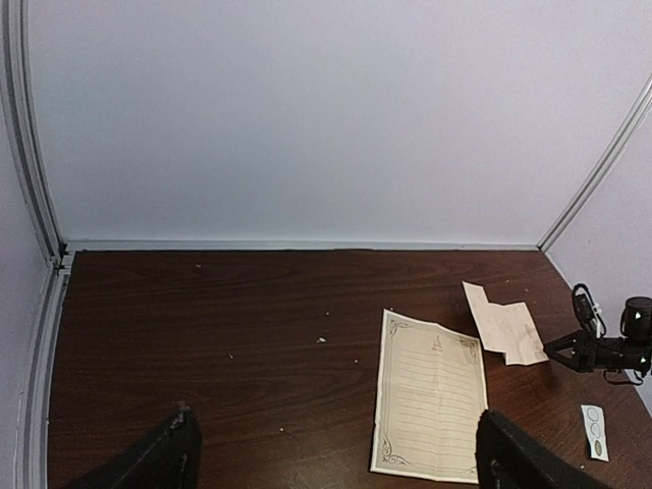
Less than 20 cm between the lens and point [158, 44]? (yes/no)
No.
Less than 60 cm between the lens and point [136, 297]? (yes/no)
Yes.
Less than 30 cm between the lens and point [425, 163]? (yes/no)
No.
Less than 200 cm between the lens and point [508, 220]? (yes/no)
Yes.
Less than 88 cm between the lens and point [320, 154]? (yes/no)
Yes.
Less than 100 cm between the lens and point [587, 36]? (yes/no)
Yes.
